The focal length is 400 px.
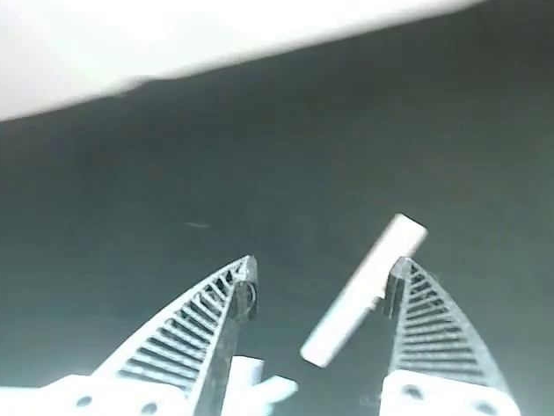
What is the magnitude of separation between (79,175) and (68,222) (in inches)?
2.72

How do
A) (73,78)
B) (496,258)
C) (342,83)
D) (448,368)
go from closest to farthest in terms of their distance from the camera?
(448,368)
(496,258)
(342,83)
(73,78)

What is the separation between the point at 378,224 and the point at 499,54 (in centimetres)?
20.2

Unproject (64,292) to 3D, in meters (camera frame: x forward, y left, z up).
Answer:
(0.461, 0.246, -0.098)

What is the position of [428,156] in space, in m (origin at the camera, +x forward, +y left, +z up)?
(0.369, -0.139, 0.048)

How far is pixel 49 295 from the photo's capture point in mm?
468

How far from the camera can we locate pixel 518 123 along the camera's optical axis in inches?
13.83

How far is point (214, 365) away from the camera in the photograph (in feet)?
0.308

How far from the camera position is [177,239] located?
43.4cm

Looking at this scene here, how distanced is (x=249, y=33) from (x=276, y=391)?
0.412m

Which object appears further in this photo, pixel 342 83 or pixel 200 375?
pixel 342 83

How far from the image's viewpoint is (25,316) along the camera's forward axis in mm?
469

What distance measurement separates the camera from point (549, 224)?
0.312 meters

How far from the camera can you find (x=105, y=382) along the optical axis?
0.079 meters

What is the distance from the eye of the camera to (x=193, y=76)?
532mm

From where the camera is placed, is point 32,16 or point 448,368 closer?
point 448,368

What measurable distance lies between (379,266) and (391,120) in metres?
0.149

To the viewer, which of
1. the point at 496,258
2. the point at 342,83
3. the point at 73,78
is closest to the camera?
the point at 496,258

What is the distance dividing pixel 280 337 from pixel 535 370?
19.0 centimetres

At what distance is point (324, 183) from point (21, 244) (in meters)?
0.409

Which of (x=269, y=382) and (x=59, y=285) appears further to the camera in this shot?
(x=59, y=285)

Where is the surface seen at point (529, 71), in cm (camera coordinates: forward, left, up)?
(36.5, -23.0, 12.4)

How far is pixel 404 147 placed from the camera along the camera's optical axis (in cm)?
38.2
